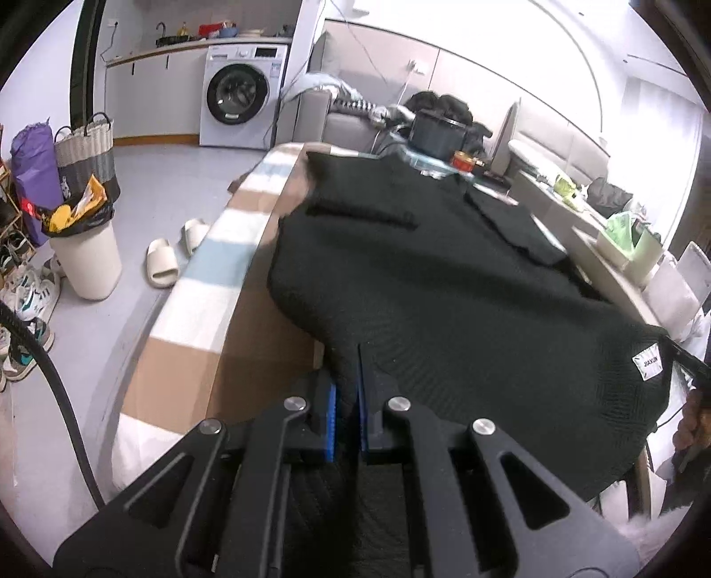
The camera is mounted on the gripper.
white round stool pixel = Not visible
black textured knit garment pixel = 467,311
